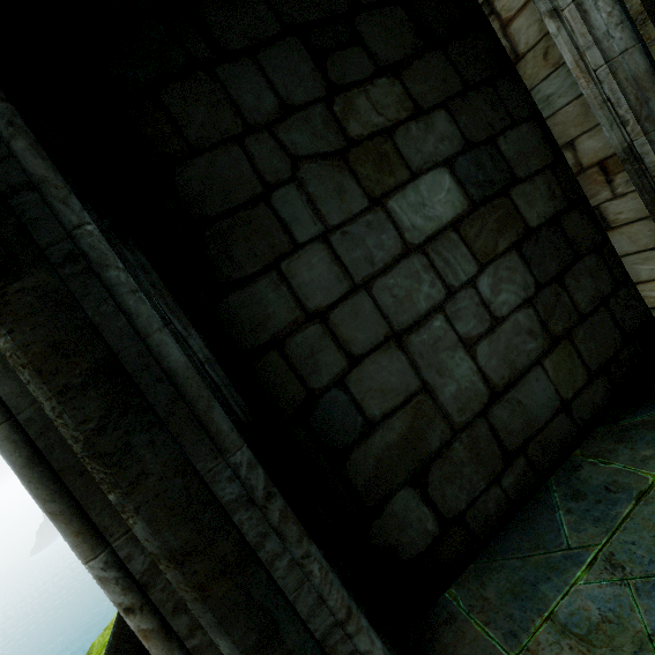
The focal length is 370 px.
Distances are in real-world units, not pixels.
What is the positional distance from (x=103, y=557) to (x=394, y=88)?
9.10 feet

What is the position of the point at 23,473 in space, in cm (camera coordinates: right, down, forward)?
(-91, 43, 110)

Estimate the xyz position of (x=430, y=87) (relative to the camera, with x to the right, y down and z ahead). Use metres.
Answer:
(0.68, -1.59, 2.42)

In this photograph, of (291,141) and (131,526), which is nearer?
(131,526)

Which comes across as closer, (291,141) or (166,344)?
(166,344)

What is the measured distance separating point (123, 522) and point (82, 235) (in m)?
0.94

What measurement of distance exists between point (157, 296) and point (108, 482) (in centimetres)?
68

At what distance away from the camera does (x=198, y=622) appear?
125 cm

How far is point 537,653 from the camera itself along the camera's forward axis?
1.68 m

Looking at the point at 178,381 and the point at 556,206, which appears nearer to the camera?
the point at 178,381

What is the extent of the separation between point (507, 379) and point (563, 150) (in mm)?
1771

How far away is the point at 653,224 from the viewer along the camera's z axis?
254 cm

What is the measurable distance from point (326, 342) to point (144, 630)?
137 cm

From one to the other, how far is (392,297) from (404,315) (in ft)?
0.45

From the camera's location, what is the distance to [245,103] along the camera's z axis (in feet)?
6.67

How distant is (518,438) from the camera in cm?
243

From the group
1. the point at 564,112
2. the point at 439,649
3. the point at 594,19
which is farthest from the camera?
the point at 564,112

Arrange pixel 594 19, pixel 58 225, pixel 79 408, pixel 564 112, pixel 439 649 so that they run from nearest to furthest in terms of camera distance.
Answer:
pixel 79 408 < pixel 58 225 < pixel 439 649 < pixel 594 19 < pixel 564 112

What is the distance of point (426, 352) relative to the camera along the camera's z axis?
7.44 feet

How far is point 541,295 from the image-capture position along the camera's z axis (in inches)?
101

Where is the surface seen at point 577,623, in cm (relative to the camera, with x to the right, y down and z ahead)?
(111, 131, 169)

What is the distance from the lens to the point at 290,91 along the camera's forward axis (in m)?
2.12

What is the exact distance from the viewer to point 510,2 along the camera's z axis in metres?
2.45
